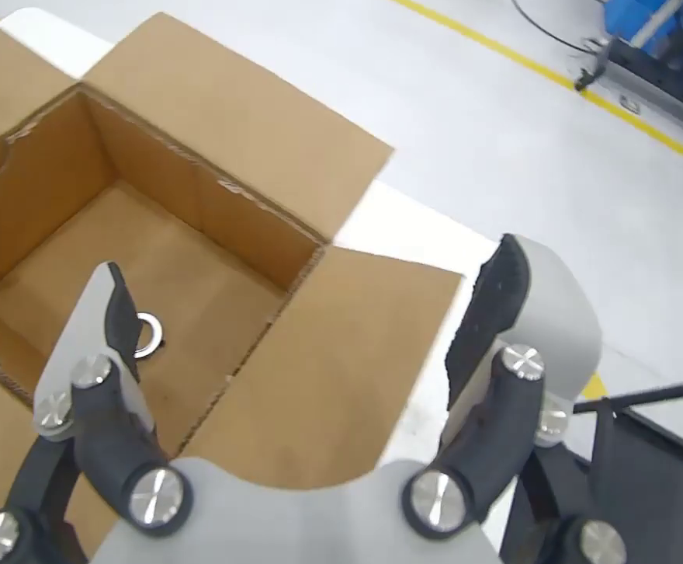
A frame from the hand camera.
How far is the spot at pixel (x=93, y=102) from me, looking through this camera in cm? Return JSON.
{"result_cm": 33}

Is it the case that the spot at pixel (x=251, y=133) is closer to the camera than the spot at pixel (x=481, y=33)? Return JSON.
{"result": true}

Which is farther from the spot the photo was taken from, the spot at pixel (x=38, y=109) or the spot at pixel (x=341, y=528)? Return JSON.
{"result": "spot at pixel (x=38, y=109)"}

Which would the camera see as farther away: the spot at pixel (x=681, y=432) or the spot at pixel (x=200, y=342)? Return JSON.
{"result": "spot at pixel (x=681, y=432)"}

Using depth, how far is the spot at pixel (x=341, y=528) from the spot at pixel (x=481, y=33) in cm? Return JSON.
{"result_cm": 255}

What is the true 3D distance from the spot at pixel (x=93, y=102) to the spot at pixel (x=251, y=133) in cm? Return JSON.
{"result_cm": 17}

